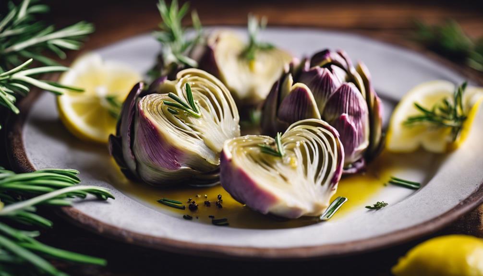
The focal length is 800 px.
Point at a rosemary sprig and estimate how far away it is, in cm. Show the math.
Location: (443, 113)
Edge pixels: (404, 125), (463, 107)
Apparent size = √((463 - 404)² + (125 - 107)²) = 62 px
Actual size ≈ 4.2 cm
Distance from the camera = focal length · actual size / apparent size = 800 · 4.2 / 62 = 54.2 cm
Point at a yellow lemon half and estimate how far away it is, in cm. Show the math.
Location: (94, 96)
Edge pixels: (77, 136), (109, 61)
Apparent size = √((109 - 77)² + (136 - 61)²) = 82 px
Actual size ≈ 5.9 cm
Distance from the camera = focal length · actual size / apparent size = 800 · 5.9 / 82 = 57.6 cm
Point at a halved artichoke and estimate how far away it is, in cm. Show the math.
Location: (175, 129)
Edge pixels: (119, 165), (229, 94)
Apparent size = √((229 - 119)² + (165 - 94)²) = 131 px
Actual size ≈ 8.1 cm
Distance from the camera = focal length · actual size / apparent size = 800 · 8.1 / 131 = 49.5 cm
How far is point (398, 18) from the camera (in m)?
0.776
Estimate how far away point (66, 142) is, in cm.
55.3
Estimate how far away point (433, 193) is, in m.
0.492
